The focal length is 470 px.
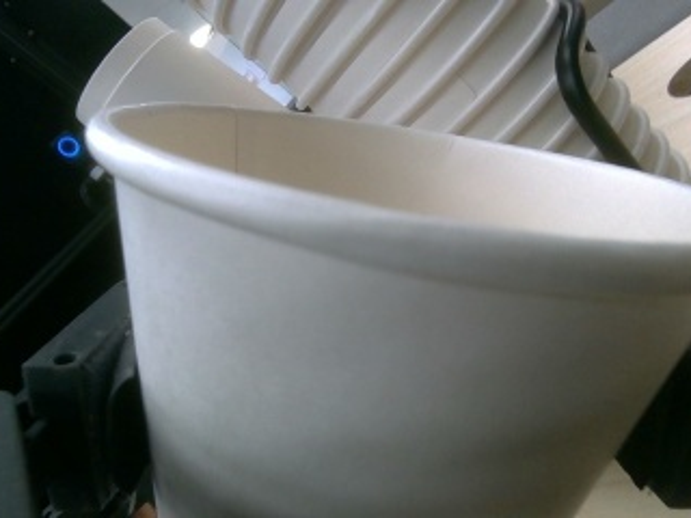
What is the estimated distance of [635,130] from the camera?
0.159 meters

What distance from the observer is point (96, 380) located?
0.063 meters

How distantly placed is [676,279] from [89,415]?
0.227 feet

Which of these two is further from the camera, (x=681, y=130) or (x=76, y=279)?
(x=76, y=279)

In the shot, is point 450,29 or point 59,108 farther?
point 59,108

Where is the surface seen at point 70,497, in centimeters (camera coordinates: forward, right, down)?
(6.5, -3.9, 3.4)

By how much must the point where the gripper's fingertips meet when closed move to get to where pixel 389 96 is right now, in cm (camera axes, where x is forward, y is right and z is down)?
(3.9, 1.1, -5.9)

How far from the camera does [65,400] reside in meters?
0.060

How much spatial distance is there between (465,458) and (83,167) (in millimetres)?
1601

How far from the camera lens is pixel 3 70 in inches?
52.85

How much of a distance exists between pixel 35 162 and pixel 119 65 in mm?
1419

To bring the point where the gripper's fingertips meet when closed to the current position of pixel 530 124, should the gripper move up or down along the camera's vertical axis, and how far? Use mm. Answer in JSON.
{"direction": "up", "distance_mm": 48}

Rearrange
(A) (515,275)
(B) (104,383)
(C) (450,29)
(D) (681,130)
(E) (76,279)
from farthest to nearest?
1. (E) (76,279)
2. (D) (681,130)
3. (C) (450,29)
4. (B) (104,383)
5. (A) (515,275)

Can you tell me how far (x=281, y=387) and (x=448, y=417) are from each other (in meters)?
0.017

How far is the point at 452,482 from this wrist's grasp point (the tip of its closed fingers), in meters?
0.064

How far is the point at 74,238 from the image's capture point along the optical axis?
1307 mm

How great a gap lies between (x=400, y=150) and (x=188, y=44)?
0.142 m

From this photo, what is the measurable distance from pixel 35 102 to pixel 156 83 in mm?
1521

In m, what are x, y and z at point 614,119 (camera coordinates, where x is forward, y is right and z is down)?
(0.153, 0.085, -0.044)

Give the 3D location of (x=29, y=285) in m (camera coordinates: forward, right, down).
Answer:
(1.197, -0.840, 0.072)

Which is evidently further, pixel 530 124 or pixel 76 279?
pixel 76 279

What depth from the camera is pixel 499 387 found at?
4.5cm

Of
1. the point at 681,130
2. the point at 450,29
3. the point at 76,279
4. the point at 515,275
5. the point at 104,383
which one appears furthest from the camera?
the point at 76,279

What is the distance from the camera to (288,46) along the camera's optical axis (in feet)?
0.494

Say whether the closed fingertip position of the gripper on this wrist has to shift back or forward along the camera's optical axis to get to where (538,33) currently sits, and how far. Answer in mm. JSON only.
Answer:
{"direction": "forward", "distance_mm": 32}

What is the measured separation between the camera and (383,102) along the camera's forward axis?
0.154m

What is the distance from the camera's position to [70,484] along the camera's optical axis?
6.4cm
